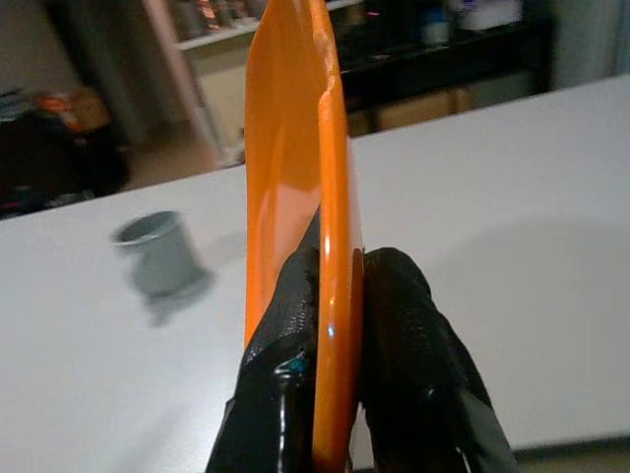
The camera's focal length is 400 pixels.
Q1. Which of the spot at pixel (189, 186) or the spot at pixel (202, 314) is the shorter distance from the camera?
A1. Closer: the spot at pixel (202, 314)

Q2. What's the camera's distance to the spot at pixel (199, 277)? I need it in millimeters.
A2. 477mm or so.

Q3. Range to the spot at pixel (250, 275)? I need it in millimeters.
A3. Somewhere near 223mm.

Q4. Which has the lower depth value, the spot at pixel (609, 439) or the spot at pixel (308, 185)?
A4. The spot at pixel (308, 185) is nearer the lens.

